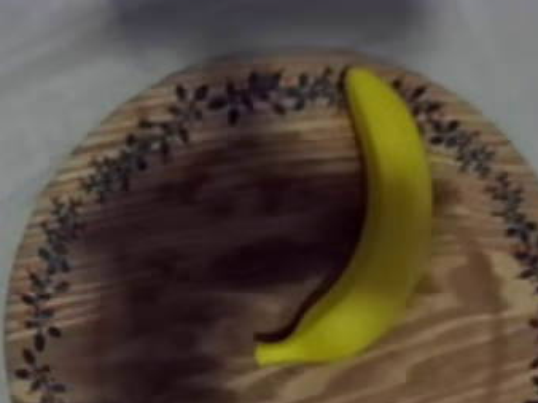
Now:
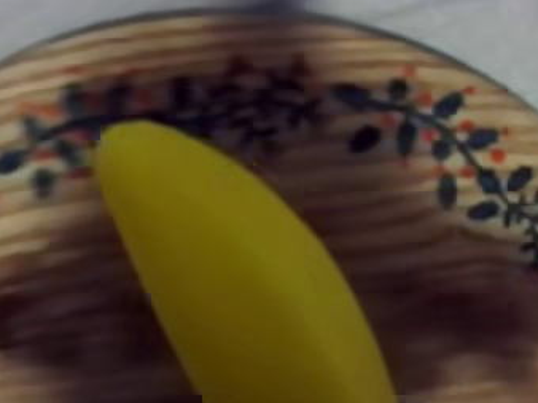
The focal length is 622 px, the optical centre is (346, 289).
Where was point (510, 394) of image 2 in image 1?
[458, 243]
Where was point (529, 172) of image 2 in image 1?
[457, 122]
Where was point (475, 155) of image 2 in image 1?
[431, 113]
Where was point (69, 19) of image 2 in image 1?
[247, 44]
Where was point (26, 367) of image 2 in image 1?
[202, 215]
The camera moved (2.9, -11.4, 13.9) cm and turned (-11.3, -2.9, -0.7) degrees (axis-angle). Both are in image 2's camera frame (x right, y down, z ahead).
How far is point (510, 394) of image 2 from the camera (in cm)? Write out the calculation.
Same point in image 1: (458, 243)
Lens distortion: small
With the camera's turn undone = (458, 243) rotated by (11.3, 2.9, 0.7) degrees = (497, 117)
Shift in y = 117 − 394 = -277 px
Pixels from centre = 117 − 289 = -172 px
Depth = (focal length × move down − pixels from centre × move ahead) / shift = (622 × (-11.4) − (-172) × 13.9) / (-277) = (-7090.8 − (-2390.8)) / (-277) = -4700 / (-277) = 17.0 cm
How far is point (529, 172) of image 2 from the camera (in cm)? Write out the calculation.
Same point in image 1: (457, 122)
Lens distortion: too large to triangulate
Depth ≈ 14.0 cm
